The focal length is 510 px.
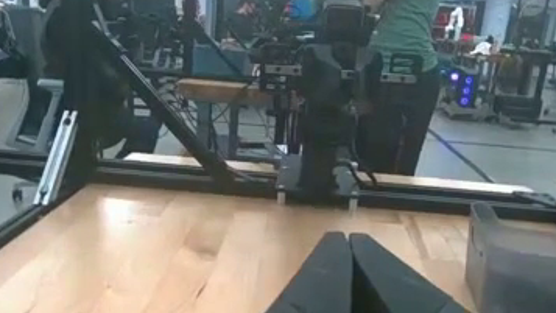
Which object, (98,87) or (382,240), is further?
(98,87)

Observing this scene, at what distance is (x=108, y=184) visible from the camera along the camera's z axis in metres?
0.78

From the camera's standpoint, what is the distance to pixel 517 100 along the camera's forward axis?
5.28 m

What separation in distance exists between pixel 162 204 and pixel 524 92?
17.785 feet

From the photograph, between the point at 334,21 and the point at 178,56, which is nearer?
the point at 334,21

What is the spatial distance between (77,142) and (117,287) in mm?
338

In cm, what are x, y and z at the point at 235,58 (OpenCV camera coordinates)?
(-18.3, -42.7, 224.1)

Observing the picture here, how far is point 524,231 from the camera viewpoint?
0.55 meters

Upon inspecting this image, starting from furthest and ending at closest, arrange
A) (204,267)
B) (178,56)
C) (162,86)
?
(178,56)
(162,86)
(204,267)

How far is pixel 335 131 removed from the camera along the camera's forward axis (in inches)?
29.05

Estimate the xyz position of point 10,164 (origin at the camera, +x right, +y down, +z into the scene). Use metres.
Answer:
(-0.410, 0.012, 0.781)

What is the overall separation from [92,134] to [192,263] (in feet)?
1.07

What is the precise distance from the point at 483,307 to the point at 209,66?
194.3cm

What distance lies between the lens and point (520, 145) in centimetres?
474.2

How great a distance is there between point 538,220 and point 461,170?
3.21m

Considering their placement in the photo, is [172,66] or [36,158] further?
[172,66]

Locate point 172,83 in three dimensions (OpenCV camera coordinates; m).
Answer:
(-0.446, -0.307, 2.167)

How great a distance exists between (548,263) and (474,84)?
5309mm

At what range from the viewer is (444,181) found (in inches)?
36.06

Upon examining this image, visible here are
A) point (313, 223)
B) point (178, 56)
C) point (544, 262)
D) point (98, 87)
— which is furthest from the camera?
point (178, 56)

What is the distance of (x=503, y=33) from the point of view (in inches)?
204.68

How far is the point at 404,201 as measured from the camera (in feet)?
2.52

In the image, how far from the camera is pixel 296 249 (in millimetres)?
602
